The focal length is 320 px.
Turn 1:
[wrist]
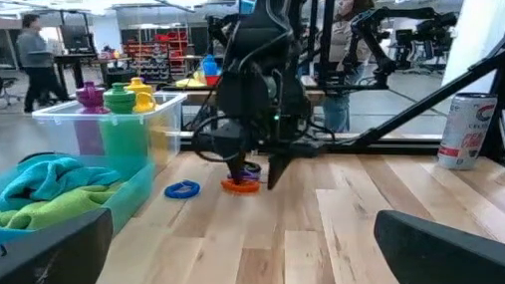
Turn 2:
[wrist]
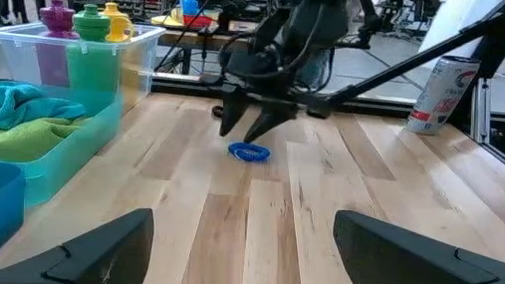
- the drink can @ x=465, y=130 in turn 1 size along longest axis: 0.15 m.
